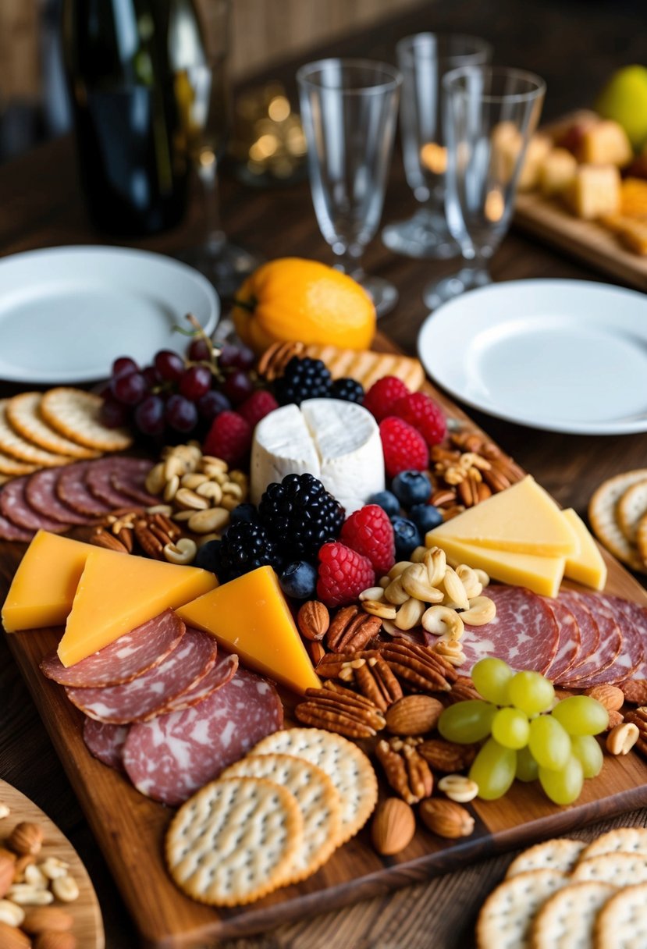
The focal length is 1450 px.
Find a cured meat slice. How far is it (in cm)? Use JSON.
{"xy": [201, 739], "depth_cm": 59.0}
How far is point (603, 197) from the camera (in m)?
0.981
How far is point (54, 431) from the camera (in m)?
0.772
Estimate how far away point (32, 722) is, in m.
0.635
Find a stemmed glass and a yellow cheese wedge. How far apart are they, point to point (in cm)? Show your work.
Stemmed glass: pixel (350, 156), depth ≈ 86.4 cm
Yellow cheese wedge: pixel (124, 600), depth ≈ 63.6 cm
Offset across the image ≈ 26.5 cm
Depth offset = 86.4 - 63.6 = 22.8 cm
Total distance = sqrt(offset across the image^2 + depth offset^2) = sqrt(26.5^2 + 22.8^2) = 35.0 cm
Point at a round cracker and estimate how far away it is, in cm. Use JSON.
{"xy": [234, 840], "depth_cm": 54.8}
